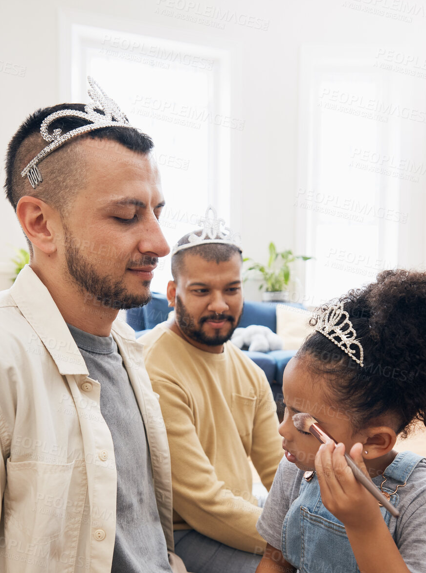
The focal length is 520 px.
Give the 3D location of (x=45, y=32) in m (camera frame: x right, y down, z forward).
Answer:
(-1.56, -2.37, 5.15)

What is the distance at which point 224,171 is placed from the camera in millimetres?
5889

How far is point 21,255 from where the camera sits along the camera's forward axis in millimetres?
4804

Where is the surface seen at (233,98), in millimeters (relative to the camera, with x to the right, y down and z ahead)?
(222, -2024, 5837)

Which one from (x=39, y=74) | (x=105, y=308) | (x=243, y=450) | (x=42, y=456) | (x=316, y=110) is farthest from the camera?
(x=316, y=110)

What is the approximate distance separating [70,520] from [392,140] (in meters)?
6.15

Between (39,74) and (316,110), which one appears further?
(316,110)

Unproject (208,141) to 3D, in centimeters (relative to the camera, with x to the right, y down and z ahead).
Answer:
(-5, -160, 594)

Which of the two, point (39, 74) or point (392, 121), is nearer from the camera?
point (39, 74)

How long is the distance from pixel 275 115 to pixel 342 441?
5.59 m

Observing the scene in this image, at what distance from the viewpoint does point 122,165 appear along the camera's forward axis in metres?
1.00

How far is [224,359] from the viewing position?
1.59m

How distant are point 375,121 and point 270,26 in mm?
1562

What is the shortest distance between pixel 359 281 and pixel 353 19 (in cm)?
291

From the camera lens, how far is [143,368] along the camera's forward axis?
119 cm

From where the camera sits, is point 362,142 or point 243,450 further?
point 362,142

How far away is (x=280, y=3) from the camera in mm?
5952

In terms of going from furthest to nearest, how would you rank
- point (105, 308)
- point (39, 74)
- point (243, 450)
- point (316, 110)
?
1. point (316, 110)
2. point (39, 74)
3. point (243, 450)
4. point (105, 308)

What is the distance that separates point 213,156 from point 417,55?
257cm

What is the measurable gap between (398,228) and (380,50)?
1968 millimetres

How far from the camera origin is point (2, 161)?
5.00 meters

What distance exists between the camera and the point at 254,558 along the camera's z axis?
4.17ft

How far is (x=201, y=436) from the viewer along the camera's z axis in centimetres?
145
